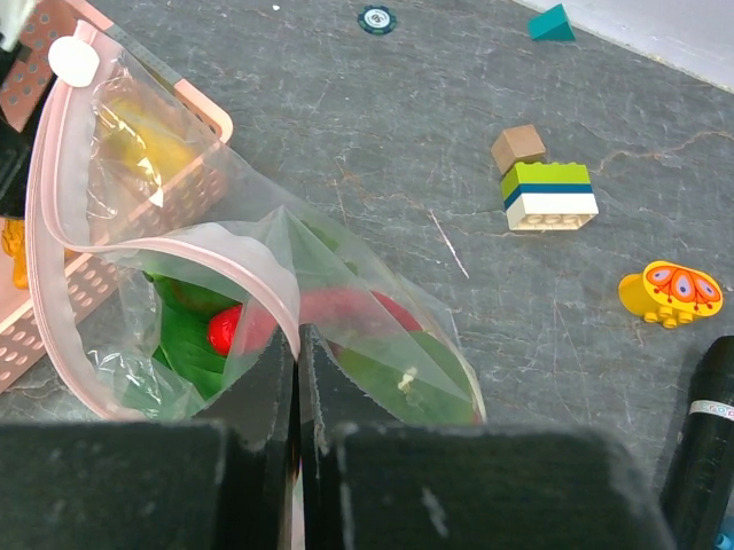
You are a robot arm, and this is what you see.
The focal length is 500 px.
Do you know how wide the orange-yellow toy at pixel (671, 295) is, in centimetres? 4.8 cm
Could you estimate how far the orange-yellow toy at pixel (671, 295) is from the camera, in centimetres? 38.6 cm
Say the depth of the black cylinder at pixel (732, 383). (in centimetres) 35.7 cm
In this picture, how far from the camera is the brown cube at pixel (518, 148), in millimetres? 432 mm
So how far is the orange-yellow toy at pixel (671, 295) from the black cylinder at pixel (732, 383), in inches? 2.9 in
